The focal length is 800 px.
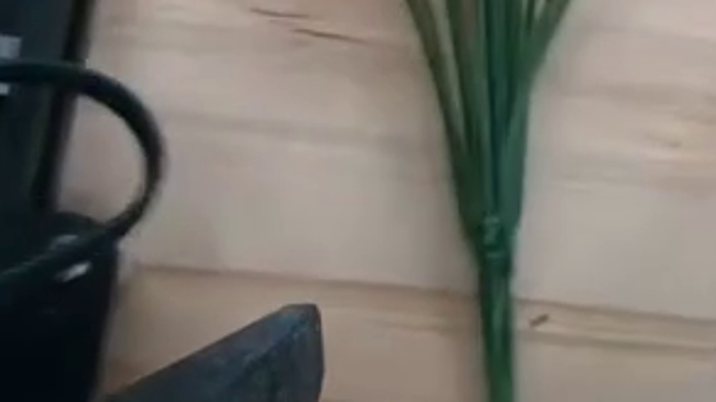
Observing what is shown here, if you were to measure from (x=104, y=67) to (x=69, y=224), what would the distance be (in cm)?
5.0

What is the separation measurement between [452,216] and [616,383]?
61 millimetres

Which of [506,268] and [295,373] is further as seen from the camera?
[506,268]

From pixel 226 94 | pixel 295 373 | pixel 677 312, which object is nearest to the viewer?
pixel 295 373

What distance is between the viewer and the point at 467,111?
211 millimetres

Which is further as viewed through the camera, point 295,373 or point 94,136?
point 94,136

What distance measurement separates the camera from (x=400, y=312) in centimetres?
20.7

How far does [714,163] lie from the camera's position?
0.668 ft

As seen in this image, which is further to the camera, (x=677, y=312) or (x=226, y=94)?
(x=226, y=94)

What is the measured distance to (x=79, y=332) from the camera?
192 mm

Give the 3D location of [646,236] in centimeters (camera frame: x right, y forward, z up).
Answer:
(7.7, 20.3, -1.0)

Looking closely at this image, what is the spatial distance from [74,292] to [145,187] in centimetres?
3.3

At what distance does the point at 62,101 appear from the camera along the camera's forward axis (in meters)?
0.212

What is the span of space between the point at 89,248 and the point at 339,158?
0.063 meters

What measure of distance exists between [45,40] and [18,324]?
68 mm

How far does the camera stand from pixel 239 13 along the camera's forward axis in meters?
0.222

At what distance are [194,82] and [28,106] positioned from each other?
0.127 ft

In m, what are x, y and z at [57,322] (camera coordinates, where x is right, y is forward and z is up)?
(-0.065, 0.192, -0.027)

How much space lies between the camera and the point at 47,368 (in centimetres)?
19.1

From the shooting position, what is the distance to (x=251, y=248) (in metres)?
0.213

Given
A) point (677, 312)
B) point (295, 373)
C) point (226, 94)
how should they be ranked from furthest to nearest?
point (226, 94)
point (677, 312)
point (295, 373)

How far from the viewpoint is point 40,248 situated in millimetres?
192

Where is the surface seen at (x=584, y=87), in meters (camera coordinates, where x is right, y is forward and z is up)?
(0.062, 0.210, 0.031)
